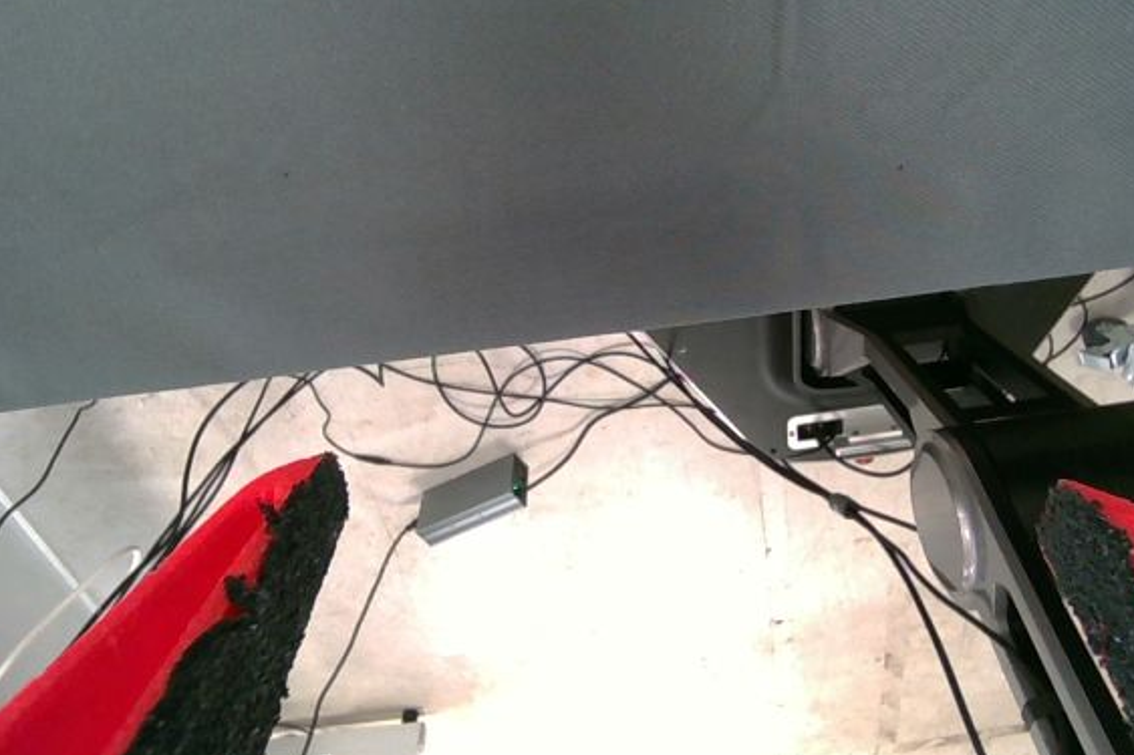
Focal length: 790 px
[request] Give me the width of the small grey box, please. In m, please. No need to be exact.
[reply] 0.1 metres
[request] Tell me the actual length of the small grey box.
Options: 0.2 metres | 0.5 metres
[reply] 0.2 metres
[request] Work out how far the small grey box is from the camera's viewpoint.
Options: 1.4 metres | 2.7 metres
[reply] 1.4 metres
